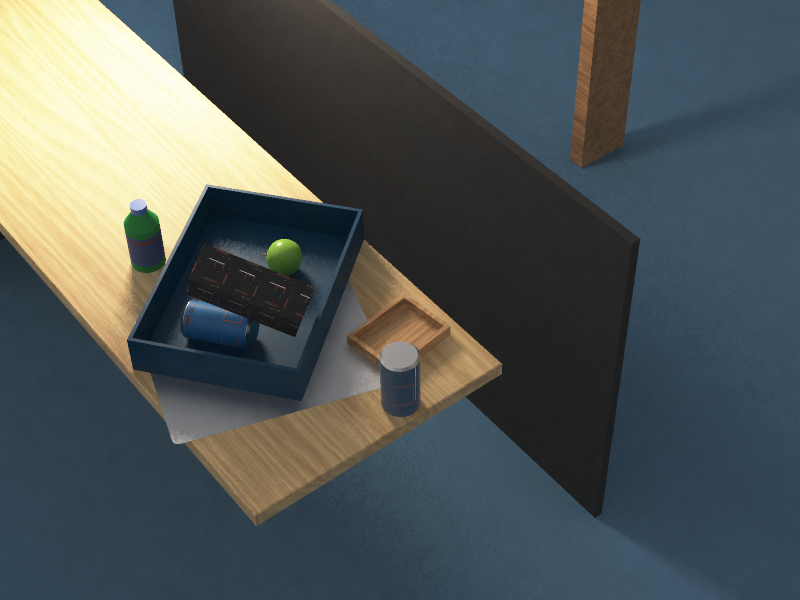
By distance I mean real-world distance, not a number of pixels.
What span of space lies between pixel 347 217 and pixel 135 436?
2.930 ft

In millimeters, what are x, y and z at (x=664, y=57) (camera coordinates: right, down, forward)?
(747, -685, 4264)

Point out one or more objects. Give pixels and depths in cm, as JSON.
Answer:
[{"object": "can", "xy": [400, 379], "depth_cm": 242.0}]

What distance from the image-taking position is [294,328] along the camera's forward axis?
2.52m

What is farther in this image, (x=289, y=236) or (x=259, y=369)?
(x=289, y=236)

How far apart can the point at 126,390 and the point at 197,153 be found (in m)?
0.72

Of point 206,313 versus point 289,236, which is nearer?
point 206,313

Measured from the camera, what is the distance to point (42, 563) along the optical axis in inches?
122.60

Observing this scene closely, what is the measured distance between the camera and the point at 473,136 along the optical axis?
285.6cm

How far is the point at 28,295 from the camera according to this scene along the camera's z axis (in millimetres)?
3648

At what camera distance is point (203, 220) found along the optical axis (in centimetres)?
278.7

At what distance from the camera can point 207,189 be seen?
2.78m

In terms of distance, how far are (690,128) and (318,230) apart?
1598 millimetres

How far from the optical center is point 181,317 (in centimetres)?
265.2

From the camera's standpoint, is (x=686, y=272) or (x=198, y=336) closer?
(x=198, y=336)

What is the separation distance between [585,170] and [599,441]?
112.0 cm

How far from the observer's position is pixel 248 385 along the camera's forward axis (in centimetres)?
252.6

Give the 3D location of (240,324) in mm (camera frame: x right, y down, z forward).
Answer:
(-270, 41, 2555)
